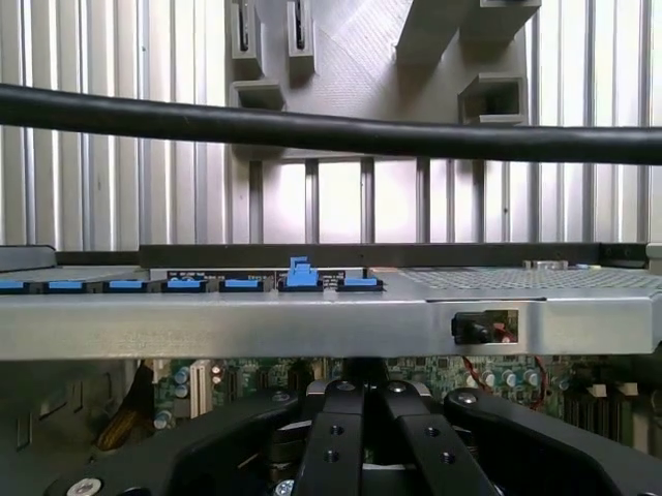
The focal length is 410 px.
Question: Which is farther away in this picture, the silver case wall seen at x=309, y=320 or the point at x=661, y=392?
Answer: I'd go with the point at x=661, y=392.

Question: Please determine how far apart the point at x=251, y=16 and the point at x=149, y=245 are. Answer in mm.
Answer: My estimate is 163 mm.

